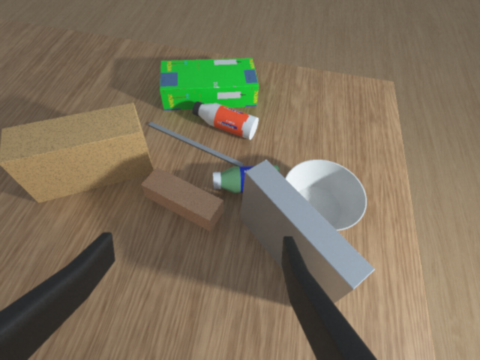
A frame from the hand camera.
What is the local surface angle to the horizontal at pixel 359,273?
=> 0 degrees
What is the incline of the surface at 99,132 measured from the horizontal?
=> 0 degrees
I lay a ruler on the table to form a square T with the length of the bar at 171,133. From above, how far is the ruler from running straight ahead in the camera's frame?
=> 28 degrees
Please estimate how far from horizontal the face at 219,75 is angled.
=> 0 degrees
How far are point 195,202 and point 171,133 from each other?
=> 0.196 m
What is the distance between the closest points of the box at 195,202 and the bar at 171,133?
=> 0.099 m
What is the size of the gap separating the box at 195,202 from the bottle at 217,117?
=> 0.154 m
